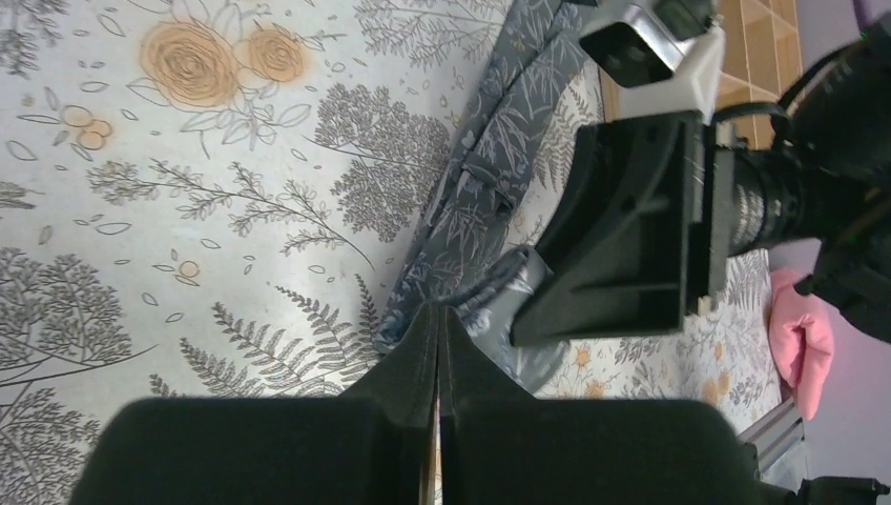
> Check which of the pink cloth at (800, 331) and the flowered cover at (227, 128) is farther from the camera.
The pink cloth
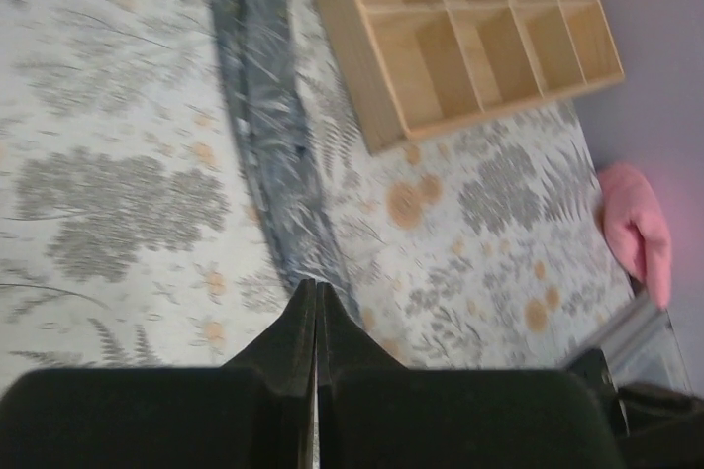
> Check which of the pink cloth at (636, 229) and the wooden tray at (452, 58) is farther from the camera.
The pink cloth
